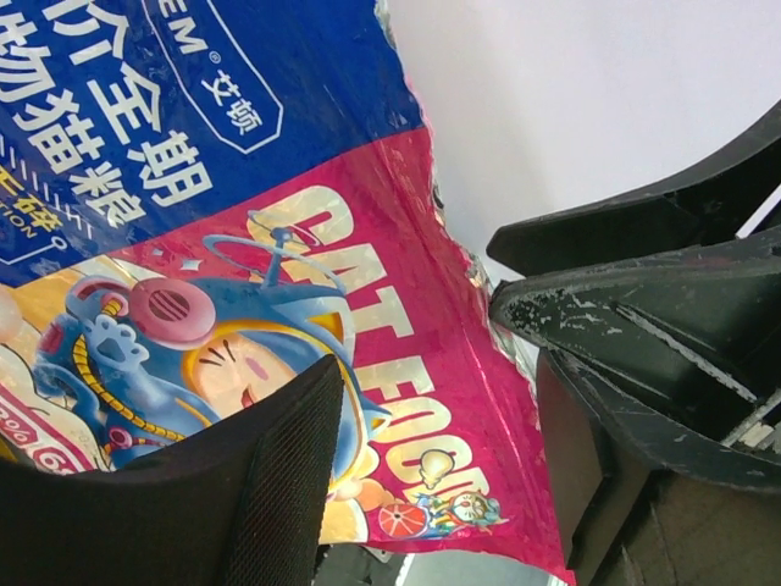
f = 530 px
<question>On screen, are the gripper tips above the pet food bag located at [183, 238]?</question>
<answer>No</answer>
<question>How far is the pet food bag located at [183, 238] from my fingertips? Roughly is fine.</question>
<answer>Around 4 in</answer>
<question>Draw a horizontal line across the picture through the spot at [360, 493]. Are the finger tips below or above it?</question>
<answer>Above</answer>
